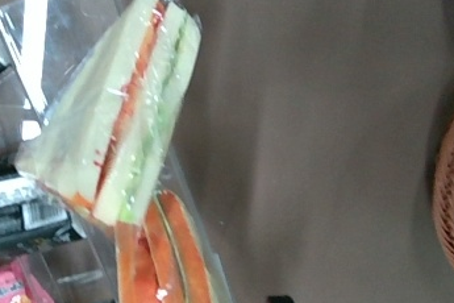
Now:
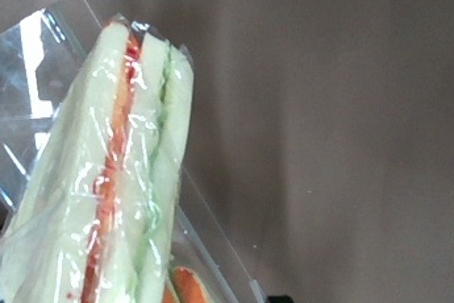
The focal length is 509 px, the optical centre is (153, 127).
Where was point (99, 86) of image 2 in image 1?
[134, 26]
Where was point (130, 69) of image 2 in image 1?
[158, 20]
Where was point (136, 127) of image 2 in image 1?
[156, 59]
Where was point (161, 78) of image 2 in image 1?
[177, 33]
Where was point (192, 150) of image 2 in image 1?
[181, 129]
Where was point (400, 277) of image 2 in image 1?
[340, 270]
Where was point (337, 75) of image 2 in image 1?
[310, 85]
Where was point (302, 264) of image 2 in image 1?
[258, 245]
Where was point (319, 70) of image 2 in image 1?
[295, 78]
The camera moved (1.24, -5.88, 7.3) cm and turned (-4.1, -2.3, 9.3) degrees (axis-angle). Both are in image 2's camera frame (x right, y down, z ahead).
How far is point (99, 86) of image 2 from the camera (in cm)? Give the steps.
Match in image 1: (134, 26)
Lens distortion: small
Corrected for the turn = (134, 26) rotated by (4.1, 2.3, -9.3) degrees = (135, -9)
Disparity in y = -9 - 86 = -95 px
Pixels from centre = -9 - 127 = -136 px
Depth = (focal length * move down - pixels from centre * move ahead) / disparity = (509 * (-5.88) - (-136) * 7.3) / (-95) = (-2992.92 - (-992.8)) / (-95) = -2000.12 / (-95) = 21.1 cm
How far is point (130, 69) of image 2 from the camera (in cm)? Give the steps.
Match in image 1: (158, 20)
Lens distortion: small
Corrected for the turn = (158, 20) rotated by (4.1, 2.3, -9.3) degrees = (158, -20)
Disparity in y = -20 - 69 = -89 px
Pixels from centre = -20 - 127 = -147 px
Depth = (focal length * move down - pixels from centre * move ahead) / disparity = (509 * (-5.88) - (-147) * 7.3) / (-89) = (-2992.92 - (-1073.1)) / (-89) = -1919.82 / (-89) = 21.6 cm
